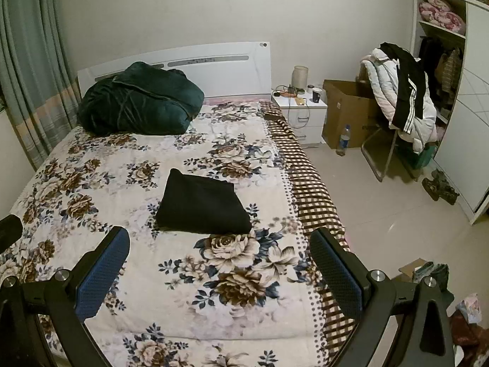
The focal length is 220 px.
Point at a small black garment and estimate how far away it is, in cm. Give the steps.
Location: (195, 204)
Edges: (162, 197), (249, 219)
Size in the image = sqrt((249 - 162)**2 + (219 - 197)**2) = 90 px
Physical size ~ 33.7 cm
Depth = focal length * physical size / size in the image = 220 * 33.7 / 90 = 82.4 cm
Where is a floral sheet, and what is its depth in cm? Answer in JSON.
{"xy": [194, 308], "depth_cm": 56.4}
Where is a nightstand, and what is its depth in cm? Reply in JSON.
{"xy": [305, 119], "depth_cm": 176.1}
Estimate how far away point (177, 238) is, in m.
0.771
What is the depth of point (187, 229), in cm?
79.0
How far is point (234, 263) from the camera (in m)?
0.678
